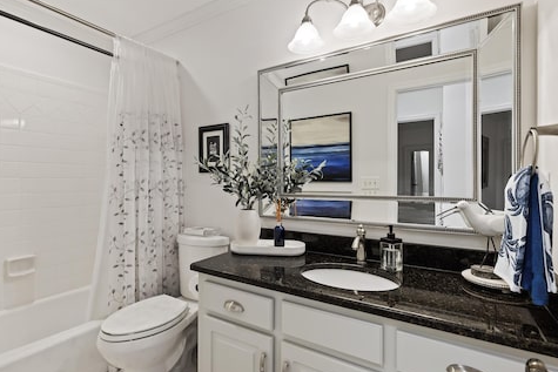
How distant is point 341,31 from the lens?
1.55 metres

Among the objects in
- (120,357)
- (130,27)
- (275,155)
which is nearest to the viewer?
(120,357)

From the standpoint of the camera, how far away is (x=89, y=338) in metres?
1.74

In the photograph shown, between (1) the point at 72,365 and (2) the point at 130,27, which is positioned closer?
(1) the point at 72,365

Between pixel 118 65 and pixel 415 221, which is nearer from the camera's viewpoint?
pixel 415 221

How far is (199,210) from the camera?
2230mm

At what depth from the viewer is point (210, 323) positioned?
1368mm

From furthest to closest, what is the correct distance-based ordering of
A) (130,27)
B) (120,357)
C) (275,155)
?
1. (130,27)
2. (275,155)
3. (120,357)

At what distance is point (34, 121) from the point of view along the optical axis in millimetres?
2070

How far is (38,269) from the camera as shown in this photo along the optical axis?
81.4 inches

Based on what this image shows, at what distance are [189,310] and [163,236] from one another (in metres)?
0.57

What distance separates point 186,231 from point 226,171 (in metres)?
0.62

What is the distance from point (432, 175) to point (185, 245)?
1.53 m

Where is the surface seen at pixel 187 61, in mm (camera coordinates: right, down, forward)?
(-705, -943, 2265)

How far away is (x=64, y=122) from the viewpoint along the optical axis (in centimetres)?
224

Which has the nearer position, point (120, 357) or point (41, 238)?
point (120, 357)

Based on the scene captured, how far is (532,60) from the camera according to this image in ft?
4.19

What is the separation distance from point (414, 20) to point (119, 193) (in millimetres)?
1847

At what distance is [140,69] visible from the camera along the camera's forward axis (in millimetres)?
2002

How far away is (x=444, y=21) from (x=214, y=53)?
141cm

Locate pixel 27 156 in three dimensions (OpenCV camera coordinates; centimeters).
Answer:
(-179, -21, 203)

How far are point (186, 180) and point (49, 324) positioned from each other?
1433 millimetres

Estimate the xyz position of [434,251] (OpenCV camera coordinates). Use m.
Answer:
(0.69, 0.30, 1.43)
